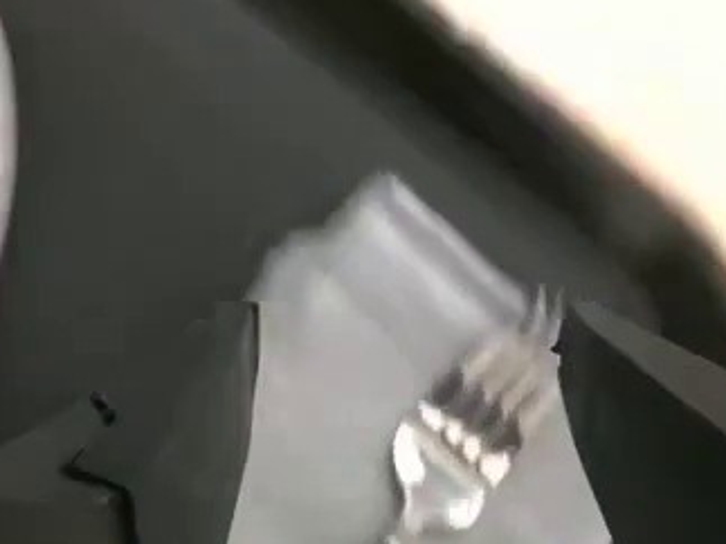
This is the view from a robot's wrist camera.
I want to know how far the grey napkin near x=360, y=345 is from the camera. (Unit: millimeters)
202 millimeters.
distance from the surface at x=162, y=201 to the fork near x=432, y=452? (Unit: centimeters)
10.2 centimeters.
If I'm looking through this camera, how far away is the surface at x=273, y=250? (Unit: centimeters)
21.0 centimeters.
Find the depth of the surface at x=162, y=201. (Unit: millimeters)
206 millimeters.
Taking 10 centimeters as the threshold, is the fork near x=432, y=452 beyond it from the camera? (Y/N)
Y.
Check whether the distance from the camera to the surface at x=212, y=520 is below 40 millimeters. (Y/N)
N.
